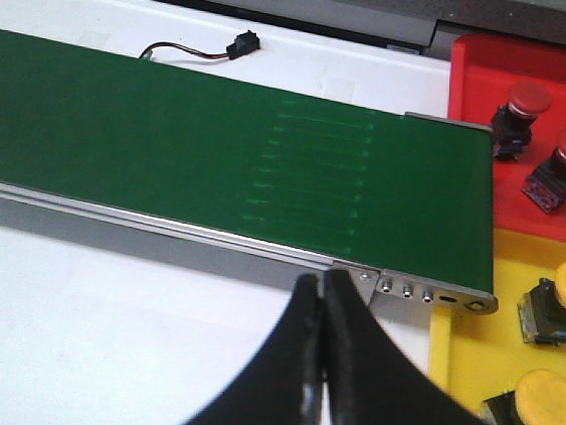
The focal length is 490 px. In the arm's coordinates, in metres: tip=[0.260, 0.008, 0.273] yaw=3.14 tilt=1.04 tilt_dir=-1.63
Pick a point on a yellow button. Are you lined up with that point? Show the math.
Yellow button: at (548, 403)
Going straight down, the gripper lands: below the image
Error right in the image ≈ 0.140 m
Error up in the image ≈ 0.029 m
Image right, in the arm's axes = (cos(yaw), sin(yaw)) = (cos(3.14), sin(3.14)) = (-1.000, 0.002)
Image up, in the arm's axes = (-sin(yaw), cos(yaw)) = (-0.002, -1.000)
Move = error right × image right + error up × image up = 0.140 × (-1.000, 0.002) + 0.029 × (-0.002, -1.000) = (-0.140, -0.029) m
Goal = tip + move = (0.260, 0.008) + (-0.140, -0.029) = (0.120, -0.021) m
Distance to move = √((-0.140)² + (-0.029)²) = 0.143 m
Lined up (within 0.02 m)? 0.143 ≥ 0.02, so no
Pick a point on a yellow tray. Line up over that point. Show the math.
Yellow tray: at (481, 358)
Going straight down, the gripper lands: below the image
Error right in the image ≈ 0.136 m
Error up in the image ≈ 0.080 m
Image right, in the arm's axes = (cos(yaw), sin(yaw)) = (cos(3.14), sin(3.14)) = (-1.000, 0.002)
Image up, in the arm's axes = (-sin(yaw), cos(yaw)) = (-0.002, -1.000)
Move = error right × image right + error up × image up = 0.136 × (-1.000, 0.002) + 0.080 × (-0.002, -1.000) = (-0.136, -0.080) m
Goal = tip + move = (0.260, 0.008) + (-0.136, -0.080) = (0.124, -0.072) m
Distance to move = √((-0.136)² + (-0.080)²) = 0.158 m
Already lined up (within 0.02 m)? 0.158 ≥ 0.02, so no
